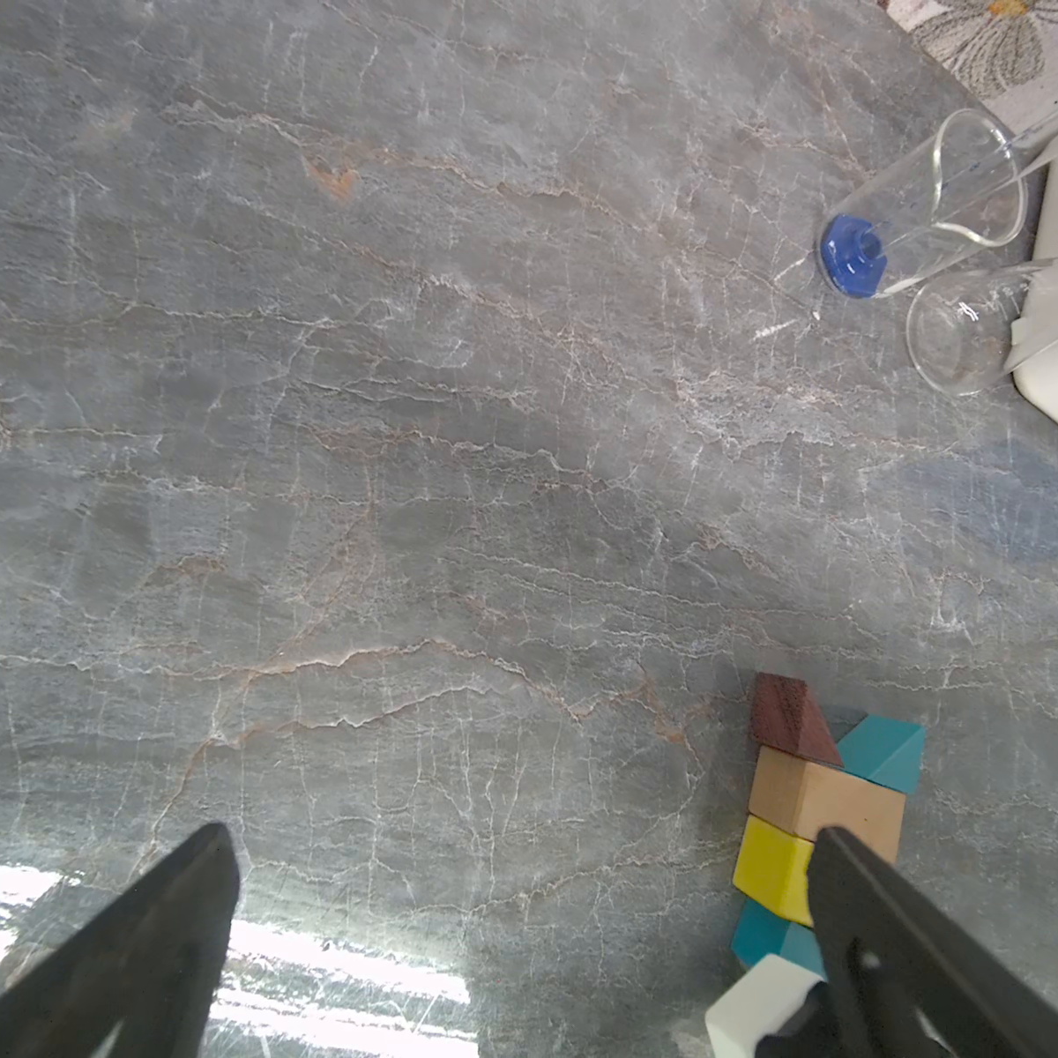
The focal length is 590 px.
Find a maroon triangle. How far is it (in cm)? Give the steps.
Location: (791, 725)
Opposite edges: (790, 753), (809, 688)
Span in pixels = √((809 - 790)² + (753 - 688)²) = 68 px
Physical span ≈ 2.7 cm
Depth = focal length · physical span / span in pixels = 590 · 2.7 / 68 = 23.4 cm
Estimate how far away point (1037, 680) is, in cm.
34.6
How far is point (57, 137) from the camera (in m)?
0.198
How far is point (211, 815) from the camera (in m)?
0.198
